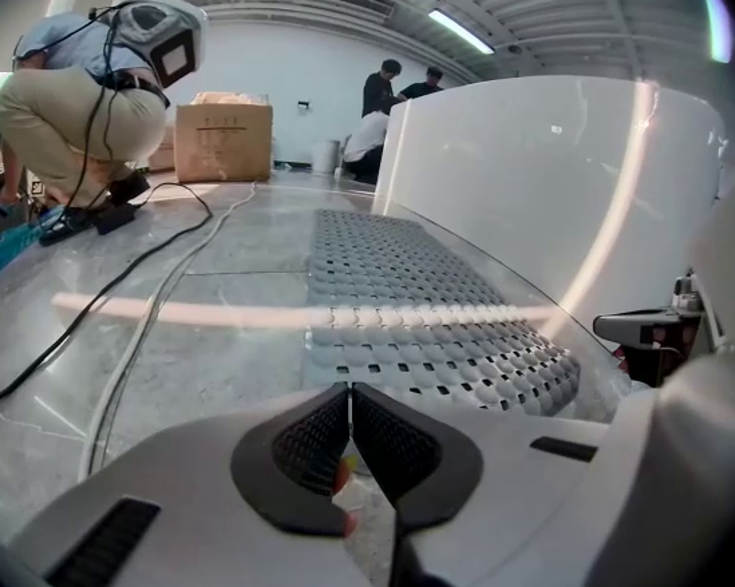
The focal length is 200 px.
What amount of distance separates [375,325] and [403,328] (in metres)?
0.033

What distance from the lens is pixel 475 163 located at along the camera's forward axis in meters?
0.568

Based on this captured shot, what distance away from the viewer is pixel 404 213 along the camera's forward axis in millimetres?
832

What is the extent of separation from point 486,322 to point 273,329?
0.275 metres

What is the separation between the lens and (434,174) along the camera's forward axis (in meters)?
0.754

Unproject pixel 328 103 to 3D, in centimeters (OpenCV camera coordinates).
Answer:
(-56.4, -307.2, 245.8)

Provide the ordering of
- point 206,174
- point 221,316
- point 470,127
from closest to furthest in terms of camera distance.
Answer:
1. point 221,316
2. point 470,127
3. point 206,174

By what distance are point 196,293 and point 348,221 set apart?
431 mm

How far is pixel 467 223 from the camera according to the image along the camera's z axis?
25.41 inches

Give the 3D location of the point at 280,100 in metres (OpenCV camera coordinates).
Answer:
(-1.284, -2.984, 2.184)

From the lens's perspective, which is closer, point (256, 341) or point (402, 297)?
point (256, 341)

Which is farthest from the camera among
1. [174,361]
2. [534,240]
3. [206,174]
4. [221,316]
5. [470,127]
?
[206,174]

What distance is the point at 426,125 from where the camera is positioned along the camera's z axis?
0.735 m

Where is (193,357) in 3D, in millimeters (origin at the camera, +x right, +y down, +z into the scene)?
(-148, 58, 135)

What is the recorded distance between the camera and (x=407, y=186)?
934 mm

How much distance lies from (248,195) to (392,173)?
0.781 metres

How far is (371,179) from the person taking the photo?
1.826m

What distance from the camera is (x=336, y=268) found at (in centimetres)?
30.7

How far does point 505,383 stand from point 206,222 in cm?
61.2

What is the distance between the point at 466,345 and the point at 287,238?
0.356 m

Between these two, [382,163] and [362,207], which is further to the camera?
[382,163]

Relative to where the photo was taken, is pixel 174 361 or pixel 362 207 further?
pixel 362 207

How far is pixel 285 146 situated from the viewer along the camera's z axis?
2648mm
